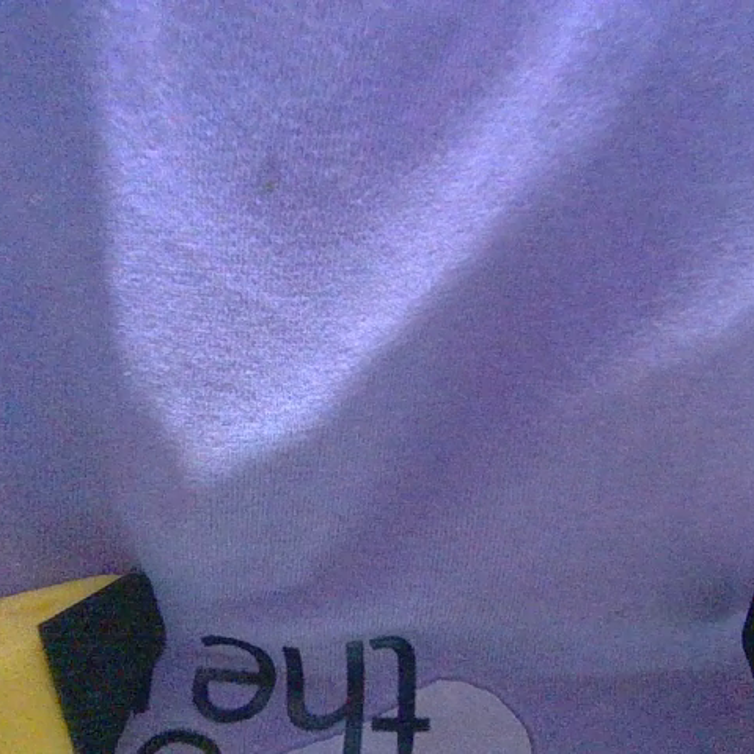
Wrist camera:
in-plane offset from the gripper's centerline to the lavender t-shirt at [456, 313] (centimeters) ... right 0; up 4
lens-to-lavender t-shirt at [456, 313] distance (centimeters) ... 9
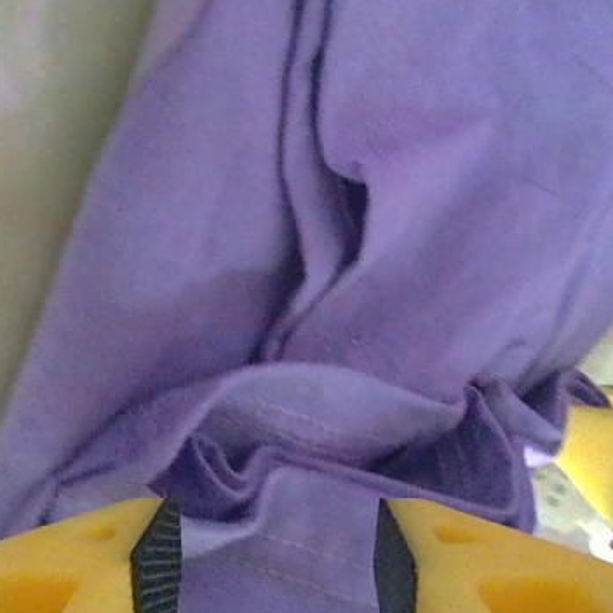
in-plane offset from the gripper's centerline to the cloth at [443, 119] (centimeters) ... right 3; up 3
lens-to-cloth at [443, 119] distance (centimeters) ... 14
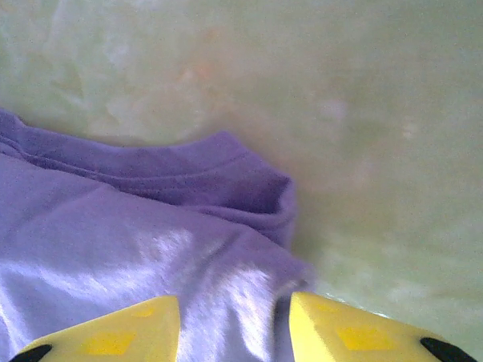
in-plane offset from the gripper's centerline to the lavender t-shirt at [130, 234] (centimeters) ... left 4; up 1
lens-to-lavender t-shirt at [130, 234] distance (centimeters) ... 12
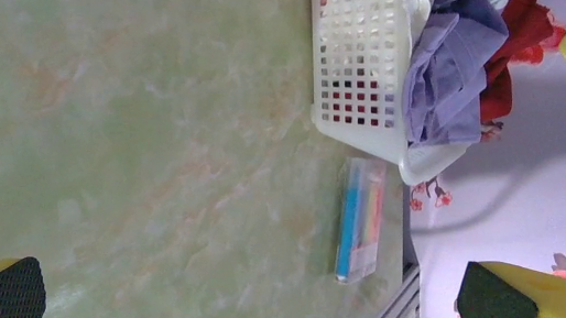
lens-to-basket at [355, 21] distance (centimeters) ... 36
